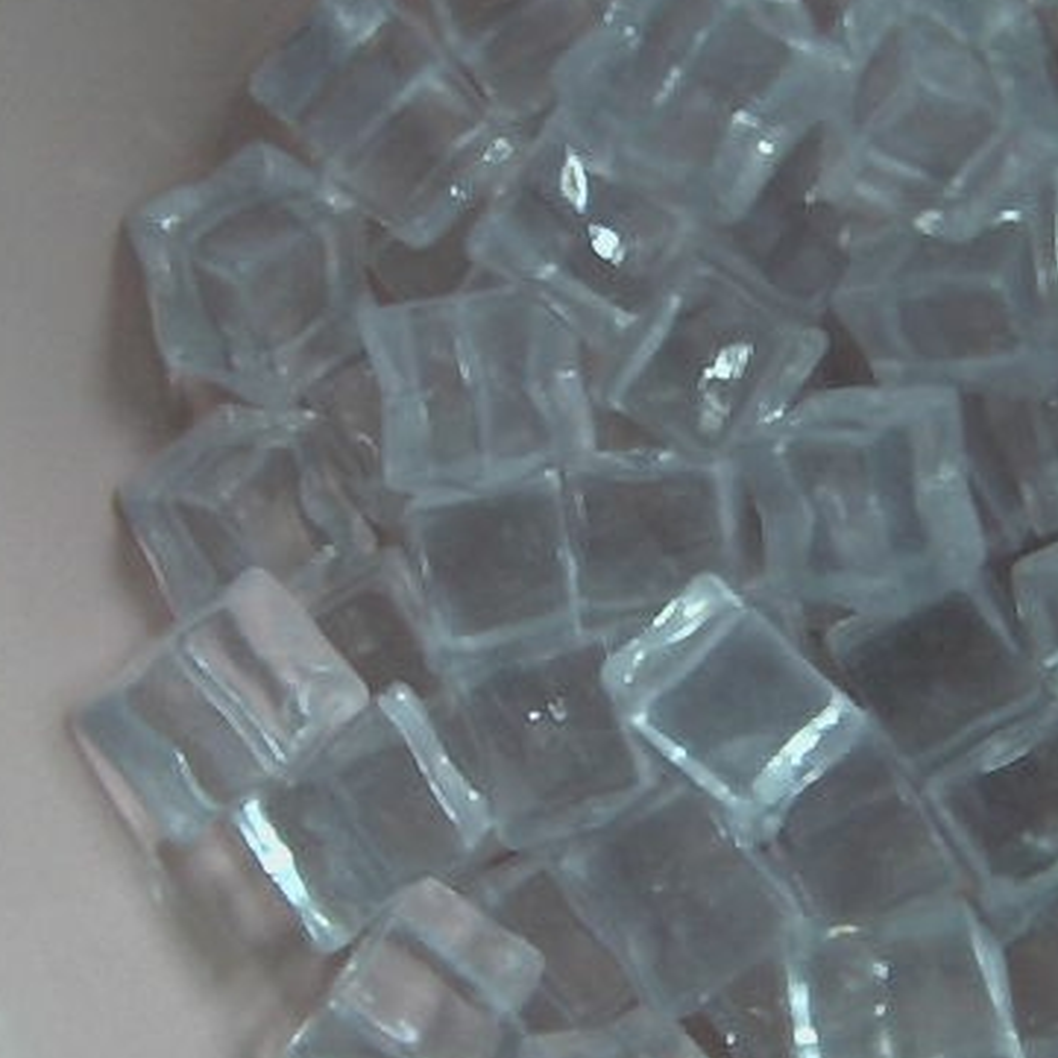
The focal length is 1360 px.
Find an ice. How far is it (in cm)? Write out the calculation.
Location: (241, 690)
Endpoints: (113, 796), (318, 630)
Span in the image = sqrt((318 - 113)**2 + (796 - 630)**2) = 264 px
Actual span ~ 3.1 cm
Distance from the camera = focal length * actual span / span in the image = 1360 * 3.1 / 264 = 16.0 cm
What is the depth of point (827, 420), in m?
0.168
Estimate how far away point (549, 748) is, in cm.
17.2
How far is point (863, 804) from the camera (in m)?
0.167
